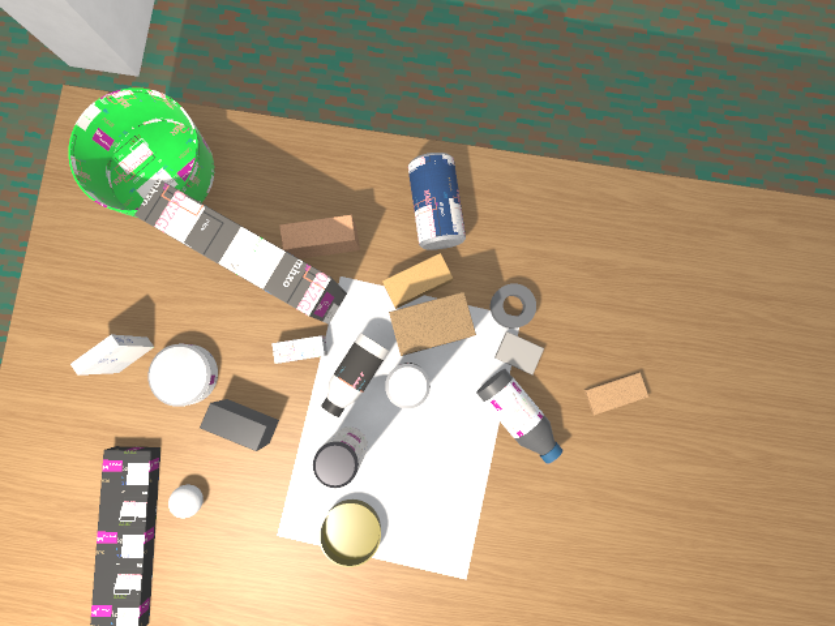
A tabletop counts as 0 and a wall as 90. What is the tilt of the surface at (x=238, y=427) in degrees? 0°.
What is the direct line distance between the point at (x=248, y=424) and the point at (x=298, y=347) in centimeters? 12 cm.
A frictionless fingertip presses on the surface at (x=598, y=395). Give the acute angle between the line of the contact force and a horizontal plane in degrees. 89°.
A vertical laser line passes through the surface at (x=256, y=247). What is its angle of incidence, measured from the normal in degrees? 0°.
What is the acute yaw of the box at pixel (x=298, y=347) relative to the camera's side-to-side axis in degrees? 9°.
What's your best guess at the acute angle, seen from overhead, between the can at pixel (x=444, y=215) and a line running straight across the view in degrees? 82°.
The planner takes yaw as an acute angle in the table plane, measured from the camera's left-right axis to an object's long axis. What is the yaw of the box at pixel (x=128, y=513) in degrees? 89°.
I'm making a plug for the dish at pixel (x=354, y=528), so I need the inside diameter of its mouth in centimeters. 8 cm.
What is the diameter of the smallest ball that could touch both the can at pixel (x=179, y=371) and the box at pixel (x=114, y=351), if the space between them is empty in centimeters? 2 cm.
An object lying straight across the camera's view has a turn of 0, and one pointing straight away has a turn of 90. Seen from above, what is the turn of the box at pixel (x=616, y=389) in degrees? 18°.
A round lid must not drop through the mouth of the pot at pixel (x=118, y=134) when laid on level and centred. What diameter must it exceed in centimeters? 16 cm.
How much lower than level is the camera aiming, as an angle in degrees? 85°.
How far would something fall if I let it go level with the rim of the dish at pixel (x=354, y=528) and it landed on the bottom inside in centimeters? 2 cm.
